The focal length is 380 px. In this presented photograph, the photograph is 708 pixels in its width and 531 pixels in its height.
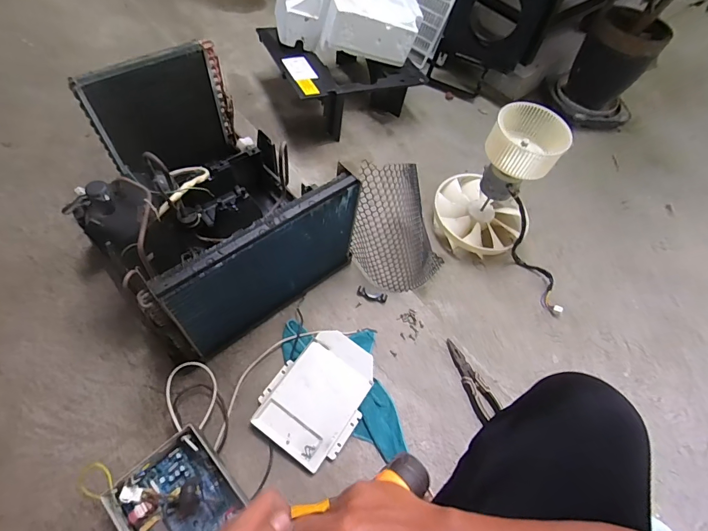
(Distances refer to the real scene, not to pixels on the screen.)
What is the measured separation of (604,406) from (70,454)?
2.784 feet

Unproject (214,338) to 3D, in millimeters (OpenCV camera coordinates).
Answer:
(-281, 147, 771)

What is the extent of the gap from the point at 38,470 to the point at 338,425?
52.5 cm

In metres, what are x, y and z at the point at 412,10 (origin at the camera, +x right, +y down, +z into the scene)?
(0.191, -0.833, 1.253)

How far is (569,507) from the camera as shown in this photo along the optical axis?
1.396ft

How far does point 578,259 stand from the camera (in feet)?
3.760

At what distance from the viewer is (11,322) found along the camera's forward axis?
2.615ft

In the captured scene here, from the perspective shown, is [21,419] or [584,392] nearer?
[584,392]

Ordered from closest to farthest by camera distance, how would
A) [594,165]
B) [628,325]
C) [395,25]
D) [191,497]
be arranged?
[191,497] < [628,325] < [395,25] < [594,165]

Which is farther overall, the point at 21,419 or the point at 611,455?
the point at 21,419

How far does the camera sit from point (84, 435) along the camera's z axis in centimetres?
70.1

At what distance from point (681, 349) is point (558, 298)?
1.236 feet

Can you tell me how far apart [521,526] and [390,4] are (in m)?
1.394

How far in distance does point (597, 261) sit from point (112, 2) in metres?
1.952

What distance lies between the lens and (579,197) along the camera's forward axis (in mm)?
1304

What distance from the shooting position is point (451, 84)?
1528 mm

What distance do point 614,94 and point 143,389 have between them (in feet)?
5.350

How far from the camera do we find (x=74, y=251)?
884mm

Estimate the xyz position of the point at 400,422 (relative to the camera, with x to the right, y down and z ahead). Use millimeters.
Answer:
(94, 317, 774)

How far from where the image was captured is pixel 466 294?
3.456 feet

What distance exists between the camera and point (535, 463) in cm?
45.5

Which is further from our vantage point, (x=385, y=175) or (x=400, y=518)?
(x=385, y=175)

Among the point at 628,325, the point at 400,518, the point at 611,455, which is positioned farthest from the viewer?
the point at 628,325
